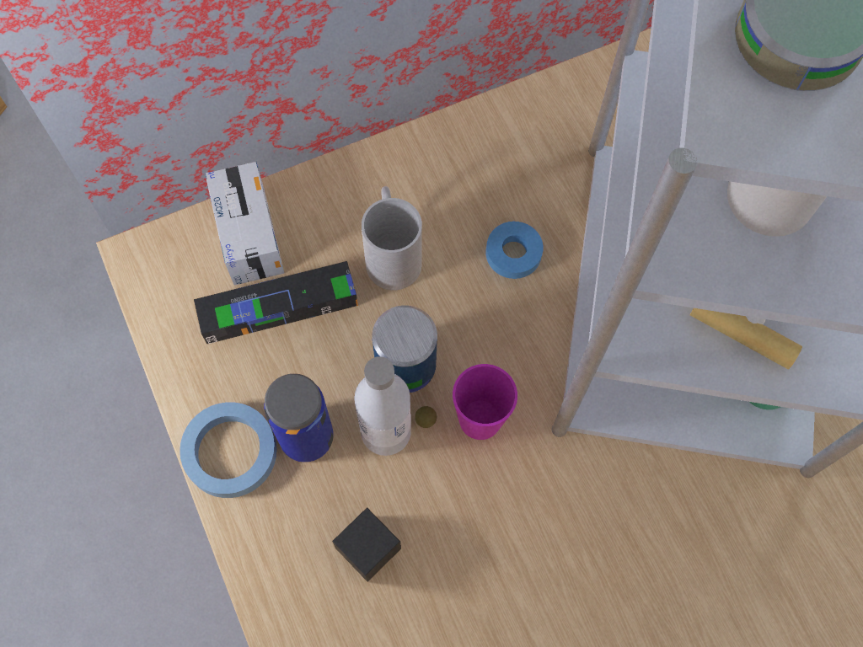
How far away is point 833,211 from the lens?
915 mm

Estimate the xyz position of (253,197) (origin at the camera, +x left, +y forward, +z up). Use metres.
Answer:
(0.218, 1.328, 0.154)

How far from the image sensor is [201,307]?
1310 mm

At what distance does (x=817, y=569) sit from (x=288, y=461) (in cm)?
62.6

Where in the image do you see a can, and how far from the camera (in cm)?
[407, 344], 122.1 cm

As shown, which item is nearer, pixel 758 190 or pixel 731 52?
pixel 731 52

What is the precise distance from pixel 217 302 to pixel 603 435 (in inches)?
19.34

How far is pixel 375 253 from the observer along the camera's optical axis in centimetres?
127.1

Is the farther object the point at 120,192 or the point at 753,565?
the point at 120,192

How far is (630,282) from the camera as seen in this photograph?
85.3 cm

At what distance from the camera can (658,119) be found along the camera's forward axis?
0.94 m

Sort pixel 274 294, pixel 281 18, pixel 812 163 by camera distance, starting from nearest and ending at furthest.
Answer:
pixel 812 163 < pixel 274 294 < pixel 281 18

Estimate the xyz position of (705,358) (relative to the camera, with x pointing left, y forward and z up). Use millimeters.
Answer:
(-276, 1092, -35)

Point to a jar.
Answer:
(298, 417)

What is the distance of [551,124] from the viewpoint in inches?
57.10

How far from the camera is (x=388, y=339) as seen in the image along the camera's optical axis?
4.012 ft

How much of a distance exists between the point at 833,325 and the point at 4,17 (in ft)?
3.14

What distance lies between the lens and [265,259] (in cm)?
131.8

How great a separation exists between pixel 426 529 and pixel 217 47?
2.287ft
